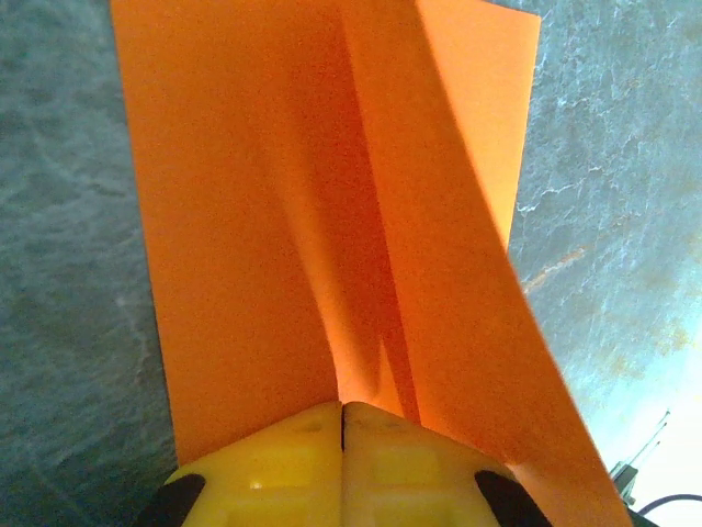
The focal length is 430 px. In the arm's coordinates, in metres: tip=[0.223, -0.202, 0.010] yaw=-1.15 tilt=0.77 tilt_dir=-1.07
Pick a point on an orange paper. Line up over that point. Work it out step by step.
Orange paper: pixel (327, 145)
Going straight down, the gripper lands at: (344, 419)
Gap right in the image ≈ -0.001 m
Gap up in the image ≈ 0.059 m
Image right, in the arm's axes = (cos(yaw), sin(yaw)) = (cos(-1.15), sin(-1.15)) = (0.408, -0.913)
Image up, in the arm's axes = (-sin(yaw), cos(yaw)) = (0.913, 0.408)
Move = gap right · image right + gap up · image up = -0.001 · (0.408, -0.913) + 0.059 · (0.913, 0.408) = (0.053, 0.025) m
Goal = tip + move = (0.223, -0.202) + (0.053, 0.025) = (0.276, -0.177) m
Length of the move = √(0.053² + 0.025²) = 0.059 m
Lined up before the move (within 0.02 m)? 0.059 ≥ 0.02, so no
